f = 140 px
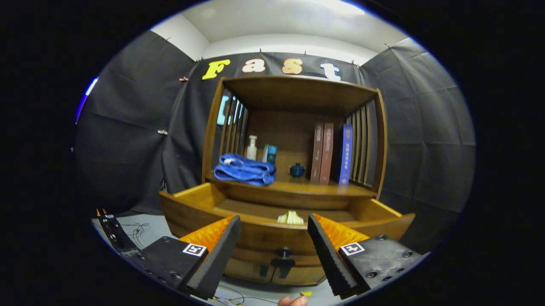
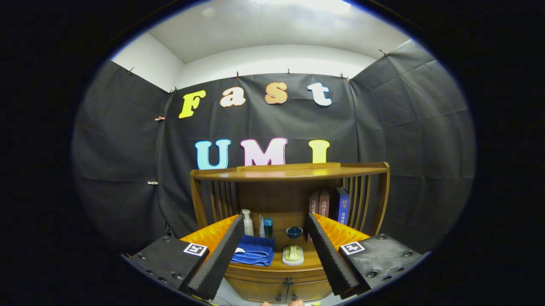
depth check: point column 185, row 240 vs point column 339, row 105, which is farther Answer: point column 339, row 105
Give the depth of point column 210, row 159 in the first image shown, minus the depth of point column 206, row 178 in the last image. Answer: 7.2 cm
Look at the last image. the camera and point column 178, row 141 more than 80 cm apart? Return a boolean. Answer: true
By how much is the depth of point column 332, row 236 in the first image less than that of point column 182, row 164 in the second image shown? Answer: 86.8 cm
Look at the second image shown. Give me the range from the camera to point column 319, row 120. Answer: 99.3 cm
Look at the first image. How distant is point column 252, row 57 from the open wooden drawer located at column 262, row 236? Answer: 161.5 cm
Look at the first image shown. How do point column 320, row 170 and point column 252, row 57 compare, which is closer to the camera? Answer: point column 320, row 170
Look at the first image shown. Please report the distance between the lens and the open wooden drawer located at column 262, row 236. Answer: 18.1 cm
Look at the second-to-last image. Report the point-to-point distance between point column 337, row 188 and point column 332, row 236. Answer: 35.9 cm
